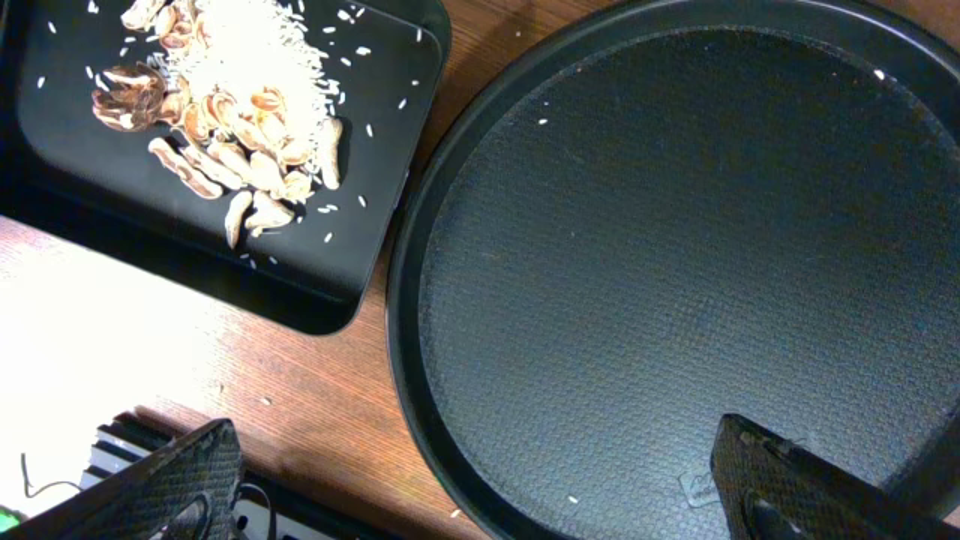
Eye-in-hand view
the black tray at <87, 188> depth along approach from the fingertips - 22.1 centimetres.
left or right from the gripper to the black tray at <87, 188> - Left.
